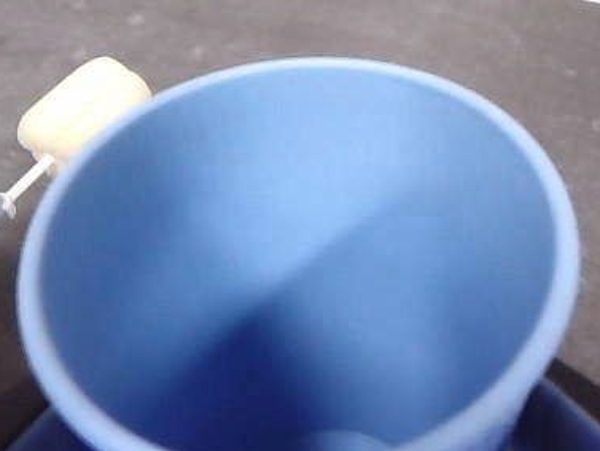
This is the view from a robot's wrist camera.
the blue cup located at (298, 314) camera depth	6.1 inches
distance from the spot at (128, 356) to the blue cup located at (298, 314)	1.7 inches
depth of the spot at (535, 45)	25.9 inches
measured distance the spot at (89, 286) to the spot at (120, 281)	0.4 inches
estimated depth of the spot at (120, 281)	4.7 inches
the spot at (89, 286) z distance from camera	4.3 inches
